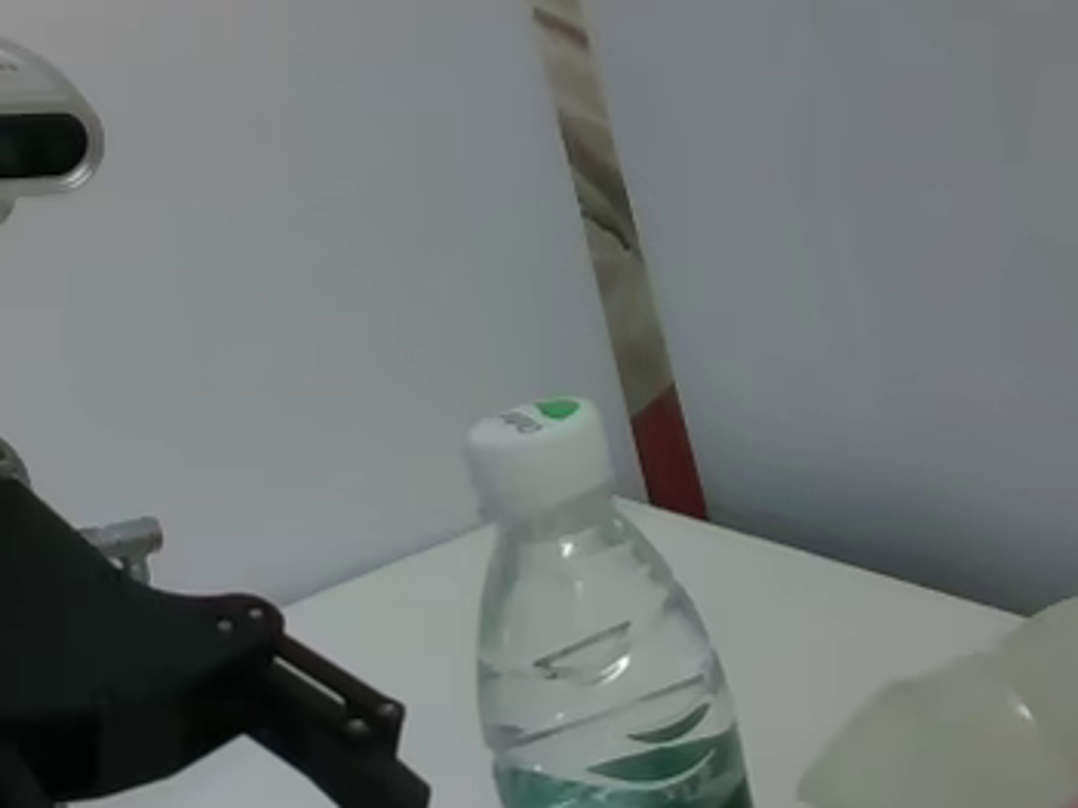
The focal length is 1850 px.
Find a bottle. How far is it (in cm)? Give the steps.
Pixel: (606, 708)
Edge pixels: (502, 797), (739, 743)
Size in the image = √((739 - 502)² + (797 - 743)²) = 243 px
Real size ≈ 5.7 cm
Distance from the camera = focal length · real size / size in the image = 1850 · 5.7 / 243 = 43.4 cm
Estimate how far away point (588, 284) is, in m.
0.963
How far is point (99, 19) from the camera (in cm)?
84.5
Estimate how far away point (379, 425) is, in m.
0.935
